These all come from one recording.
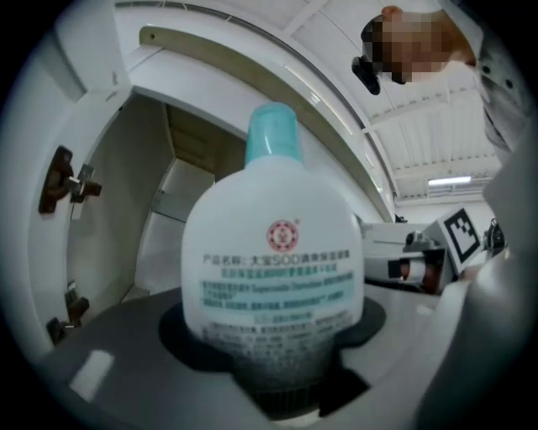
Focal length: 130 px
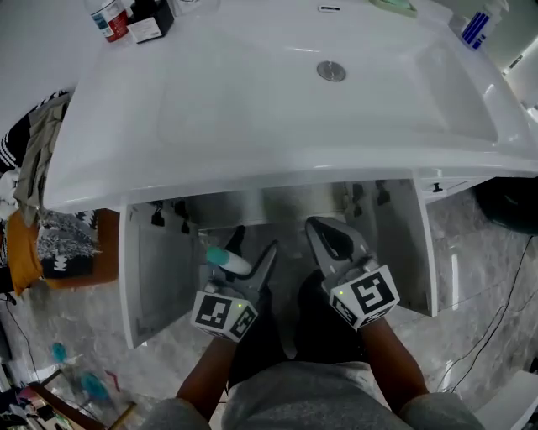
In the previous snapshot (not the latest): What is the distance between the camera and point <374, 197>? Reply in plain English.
It's 0.347 m away.

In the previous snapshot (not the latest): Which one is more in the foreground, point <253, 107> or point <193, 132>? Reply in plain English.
Closer: point <253, 107>

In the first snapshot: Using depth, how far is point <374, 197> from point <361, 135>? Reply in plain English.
Around 2.320 m.

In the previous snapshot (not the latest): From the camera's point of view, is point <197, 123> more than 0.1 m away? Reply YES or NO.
YES

